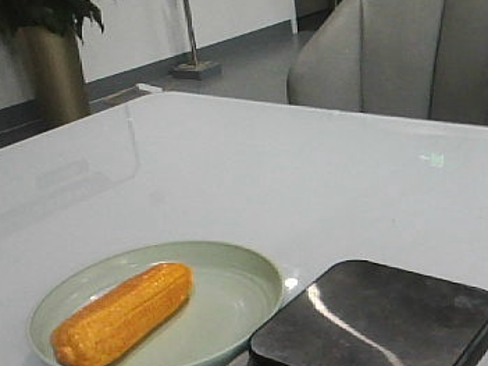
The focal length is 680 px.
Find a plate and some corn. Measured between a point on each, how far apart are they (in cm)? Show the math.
Plate: pixel (237, 283), depth ≈ 58.8 cm
Corn: pixel (113, 323), depth ≈ 49.6 cm
Difference in the image plane ≈ 8.4 cm
Depth difference = 58.8 − 49.6 = 9.2 cm
Straight-line distance = √(difference in the image plane² + depth difference²) = √(8.4² + 9.2²) = 12.5 cm
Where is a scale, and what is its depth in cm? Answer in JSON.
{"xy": [385, 338], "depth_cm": 45.1}
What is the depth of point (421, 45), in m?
1.222
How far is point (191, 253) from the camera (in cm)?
61.8
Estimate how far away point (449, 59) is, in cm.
120.1
